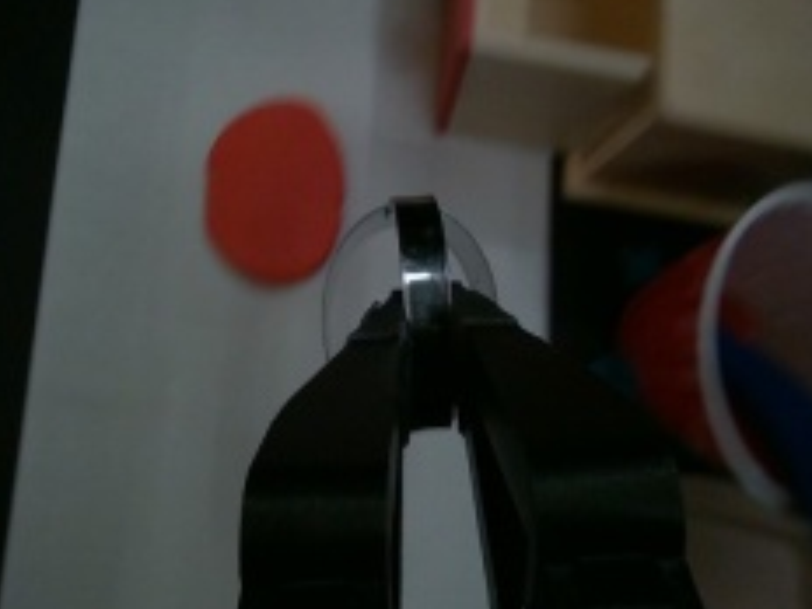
For the dough, the width is 7 cm.
From the look of it, the dough is 29 cm from the camera.
